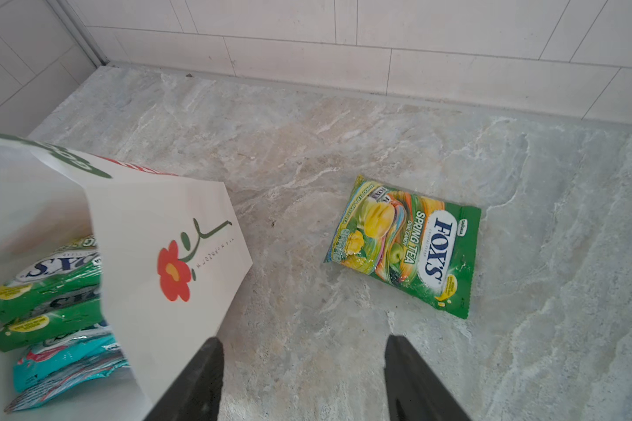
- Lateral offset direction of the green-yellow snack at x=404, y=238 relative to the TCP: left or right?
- right
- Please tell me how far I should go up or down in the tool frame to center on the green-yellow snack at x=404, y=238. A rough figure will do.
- down: 13 centimeters
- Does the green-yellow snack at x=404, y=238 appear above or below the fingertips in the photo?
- above
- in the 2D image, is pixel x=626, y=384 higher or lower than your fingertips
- lower
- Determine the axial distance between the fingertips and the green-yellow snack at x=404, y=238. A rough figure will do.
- about 22 centimeters
